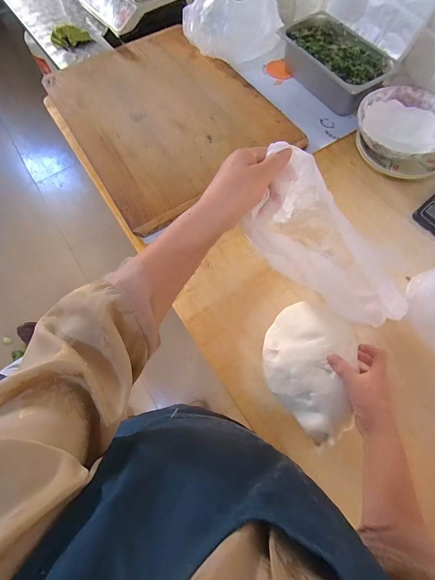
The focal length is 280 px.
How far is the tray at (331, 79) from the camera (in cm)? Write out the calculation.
Opposite edges: (292, 23), (373, 90)
Real span ≈ 28.6 cm
Span in pixels = √((373 - 292)² + (90 - 23)²) = 105 px
Depth = focal length × real span / span in pixels = 280 × 28.6 / 105 = 76.3 cm
